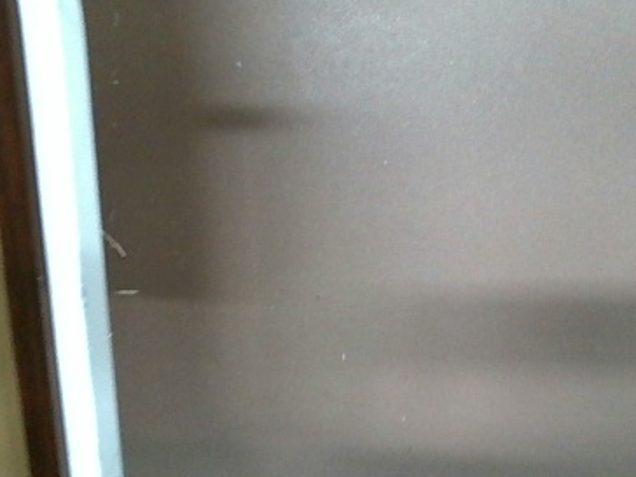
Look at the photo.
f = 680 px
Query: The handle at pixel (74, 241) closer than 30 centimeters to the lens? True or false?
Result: true
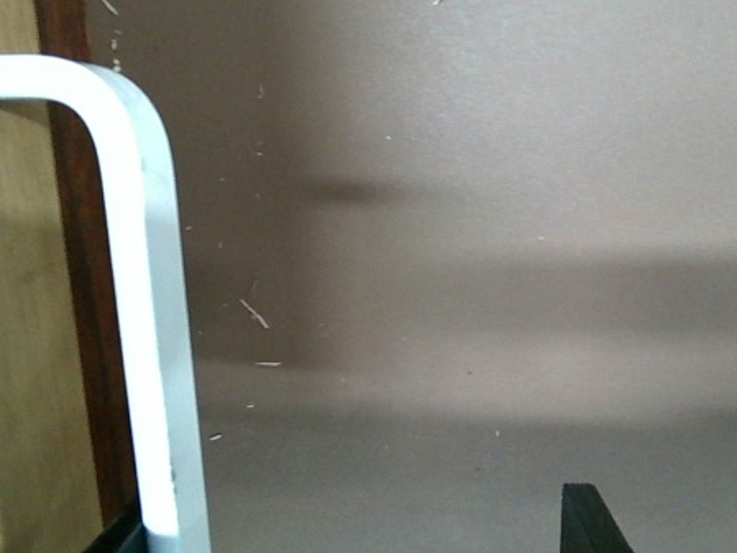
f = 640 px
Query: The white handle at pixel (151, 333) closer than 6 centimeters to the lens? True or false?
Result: false
